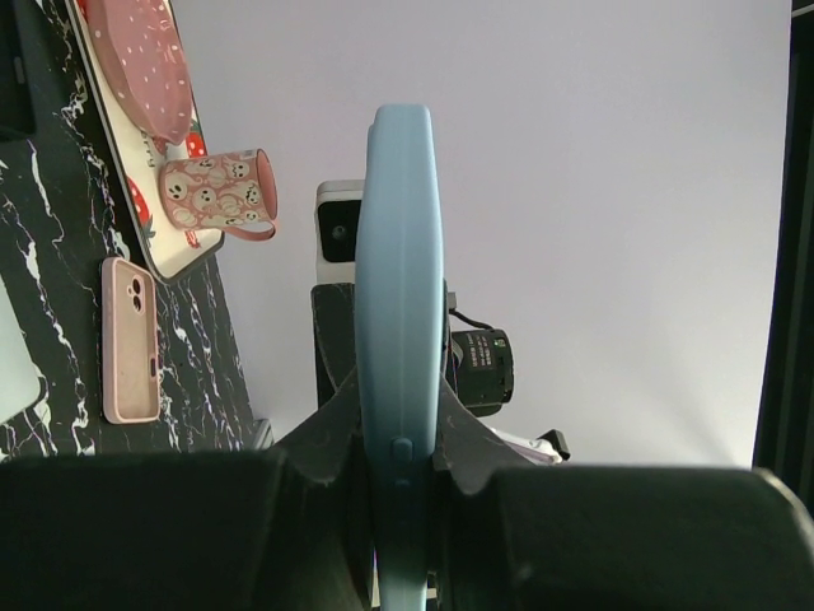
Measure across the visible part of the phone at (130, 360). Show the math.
Real size ~ 15.3 cm
Edge pixels: (129, 262), (132, 422)
Apparent size = sqrt((132 - 129)**2 + (422 - 262)**2) = 160 px
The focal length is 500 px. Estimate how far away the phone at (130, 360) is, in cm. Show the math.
Depth = focal length * real size / apparent size = 500 * 15.3 / 160 = 47.8 cm
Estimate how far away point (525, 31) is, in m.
0.756
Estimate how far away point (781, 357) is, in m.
2.306
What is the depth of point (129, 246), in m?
0.498
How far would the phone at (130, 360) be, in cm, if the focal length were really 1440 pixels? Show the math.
Depth = focal length * real size / apparent size = 1440 * 15.3 / 160 = 137.7 cm
